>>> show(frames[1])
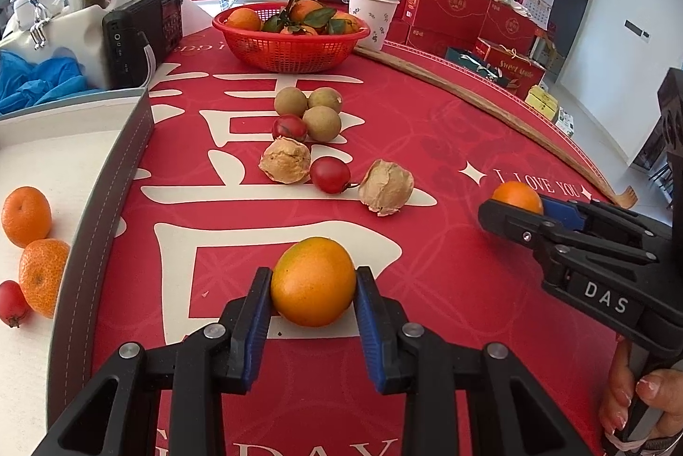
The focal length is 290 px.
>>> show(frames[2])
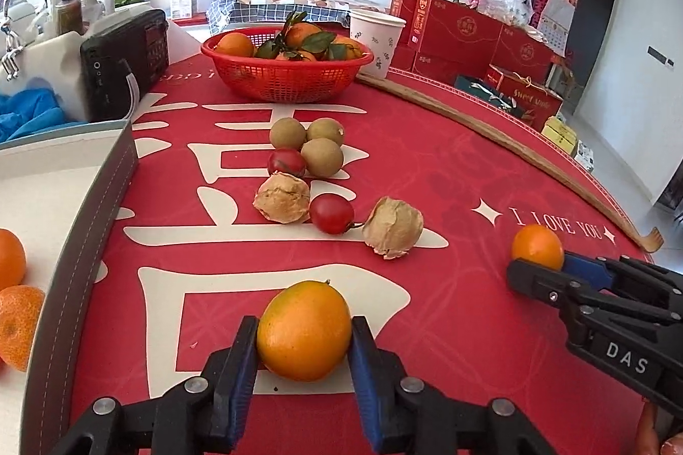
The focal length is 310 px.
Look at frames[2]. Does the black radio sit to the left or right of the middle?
Left.
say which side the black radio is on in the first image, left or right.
Left.
